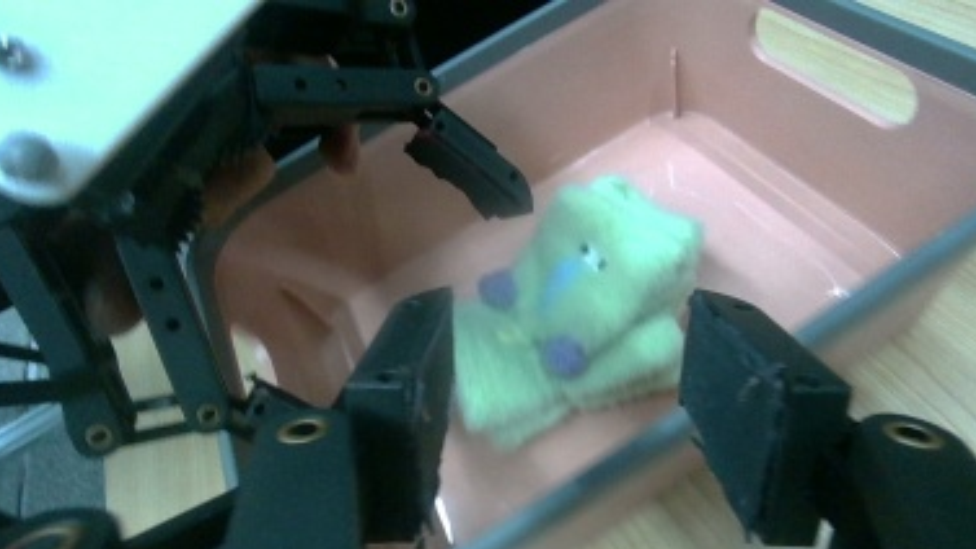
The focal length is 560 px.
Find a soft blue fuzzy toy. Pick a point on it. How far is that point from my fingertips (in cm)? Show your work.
Where the fingertips would meet: at (558, 343), depth ≈ 11.2 cm
Soft blue fuzzy toy: at (570, 335), depth ≈ 21.3 cm
Forward = object depth − fingertip depth = 21.3 − 11.2 = 10.1 cm
Right of the fingertips ≈ 1.3 cm
Down from the fingertips ≈ 0.3 cm
Straight-line distance = √(forward² + right² + down²) = √(10.1² + 1.3² + 0.3²) = 10.2 cm
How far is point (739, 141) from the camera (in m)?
0.295
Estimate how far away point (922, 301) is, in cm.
20.4
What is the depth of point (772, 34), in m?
0.333
